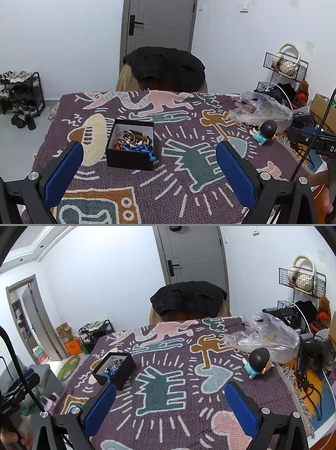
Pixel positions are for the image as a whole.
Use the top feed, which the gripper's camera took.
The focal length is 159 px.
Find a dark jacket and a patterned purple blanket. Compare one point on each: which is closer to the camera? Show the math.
Dark jacket: pixel (165, 68), depth ≈ 90.0 cm
Patterned purple blanket: pixel (173, 187), depth ≈ 29.9 cm
Depths: 29.9 < 90.0
Closer to the camera: patterned purple blanket
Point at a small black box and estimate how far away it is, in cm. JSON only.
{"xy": [132, 149], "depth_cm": 34.3}
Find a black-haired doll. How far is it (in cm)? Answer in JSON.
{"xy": [266, 131], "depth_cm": 40.4}
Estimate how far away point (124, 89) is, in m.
0.849
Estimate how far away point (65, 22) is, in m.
1.470
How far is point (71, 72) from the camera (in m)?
1.742
